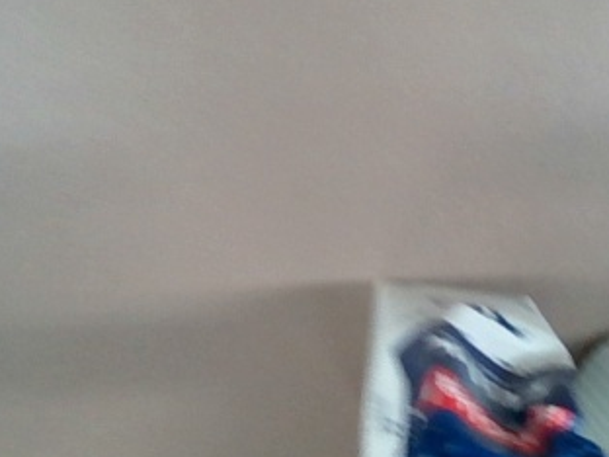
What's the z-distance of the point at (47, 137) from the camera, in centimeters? Looks like 35.5 cm.
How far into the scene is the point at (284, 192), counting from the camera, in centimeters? Around 35.5 cm.
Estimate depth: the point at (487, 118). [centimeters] It's about 34.6 cm away.
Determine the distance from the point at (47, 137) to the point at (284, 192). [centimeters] Roughly 11.0 cm in a straight line.
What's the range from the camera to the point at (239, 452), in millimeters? It's about 376 mm away.
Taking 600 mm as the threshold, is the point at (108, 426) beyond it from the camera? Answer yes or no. no
